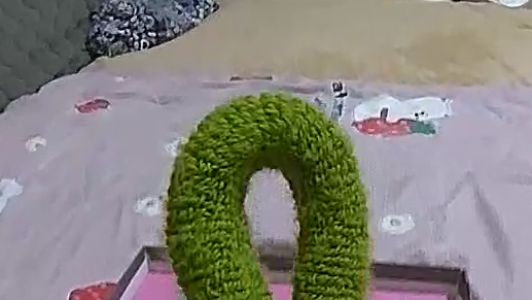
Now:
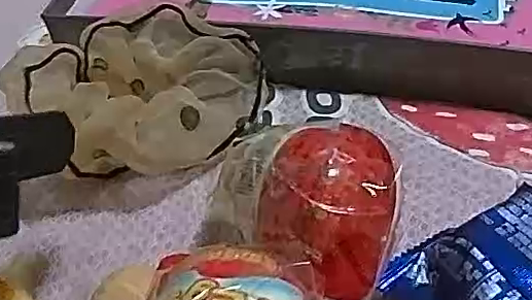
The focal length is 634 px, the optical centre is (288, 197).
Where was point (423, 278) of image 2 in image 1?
out of view
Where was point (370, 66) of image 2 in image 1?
out of view
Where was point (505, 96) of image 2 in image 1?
out of view
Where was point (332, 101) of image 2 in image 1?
out of view
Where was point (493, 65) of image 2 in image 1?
out of view
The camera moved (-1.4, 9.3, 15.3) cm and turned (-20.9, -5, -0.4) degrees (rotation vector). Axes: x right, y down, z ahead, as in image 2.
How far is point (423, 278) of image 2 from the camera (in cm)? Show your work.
Match in image 1: out of view, so can't triangulate
Depth: about 19.2 cm
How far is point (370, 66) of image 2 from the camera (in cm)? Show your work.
Match in image 1: out of view, so can't triangulate
Depth: about 27.4 cm
